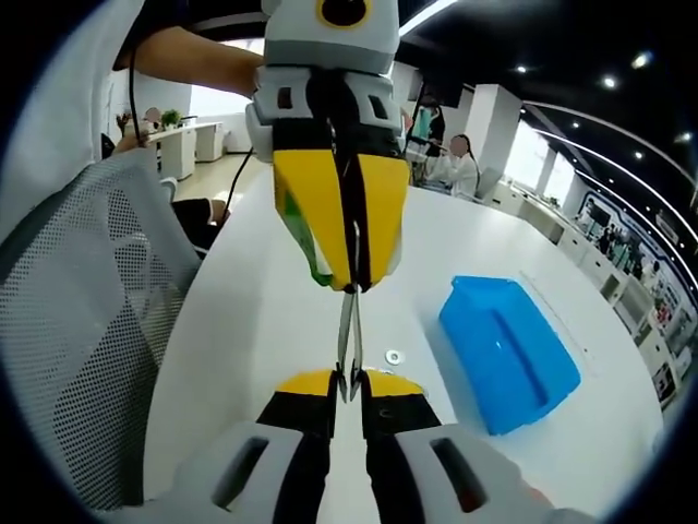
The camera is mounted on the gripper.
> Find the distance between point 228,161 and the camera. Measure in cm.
324.2 centimetres
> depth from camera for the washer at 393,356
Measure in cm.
19.4 centimetres
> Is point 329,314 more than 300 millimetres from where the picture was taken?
No
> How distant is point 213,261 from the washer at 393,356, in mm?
226 millimetres
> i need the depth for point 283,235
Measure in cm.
31.9 centimetres
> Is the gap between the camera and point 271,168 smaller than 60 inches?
Yes
